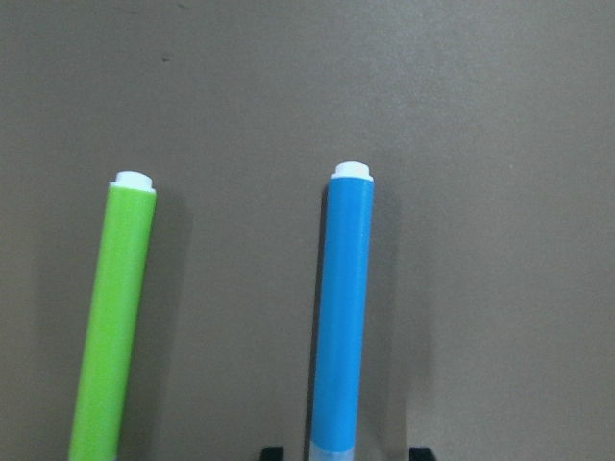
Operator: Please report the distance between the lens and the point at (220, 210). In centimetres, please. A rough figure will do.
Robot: roughly 16 centimeters
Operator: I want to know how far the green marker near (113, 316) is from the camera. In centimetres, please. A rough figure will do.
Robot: roughly 15 centimeters
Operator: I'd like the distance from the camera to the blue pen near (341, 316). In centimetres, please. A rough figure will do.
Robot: roughly 15 centimeters
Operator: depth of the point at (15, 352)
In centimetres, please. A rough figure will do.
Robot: roughly 16 centimeters
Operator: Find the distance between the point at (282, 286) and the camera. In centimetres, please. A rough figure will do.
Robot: roughly 16 centimeters
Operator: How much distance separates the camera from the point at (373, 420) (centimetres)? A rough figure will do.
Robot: roughly 16 centimeters
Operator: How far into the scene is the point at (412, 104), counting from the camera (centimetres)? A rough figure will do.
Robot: roughly 17 centimeters
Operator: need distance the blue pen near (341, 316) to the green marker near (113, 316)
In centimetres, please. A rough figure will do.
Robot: roughly 8 centimeters
